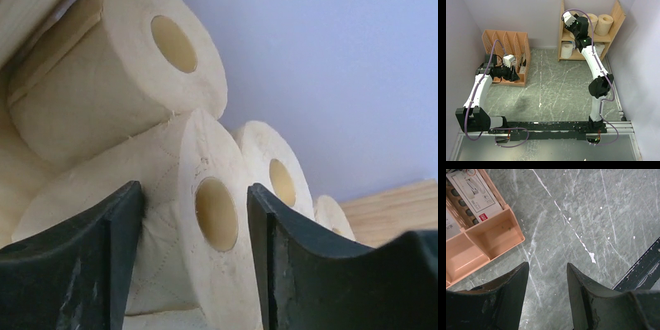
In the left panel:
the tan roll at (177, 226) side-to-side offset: Left by 0.9 cm.
